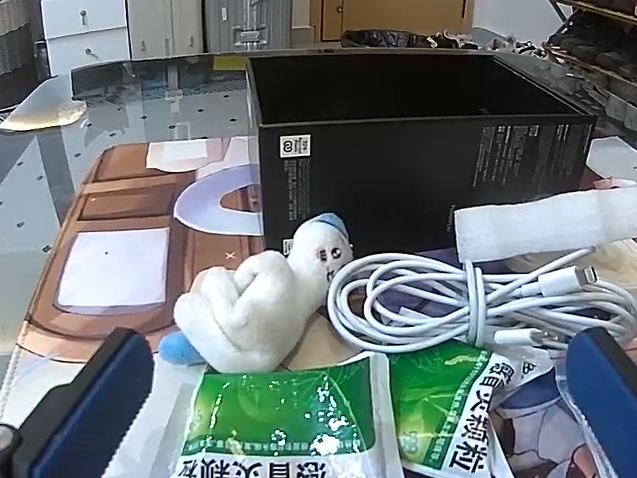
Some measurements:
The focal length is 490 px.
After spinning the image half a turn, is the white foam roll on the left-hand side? yes
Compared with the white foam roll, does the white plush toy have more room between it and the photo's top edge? yes
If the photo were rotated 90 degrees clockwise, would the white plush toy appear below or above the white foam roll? above
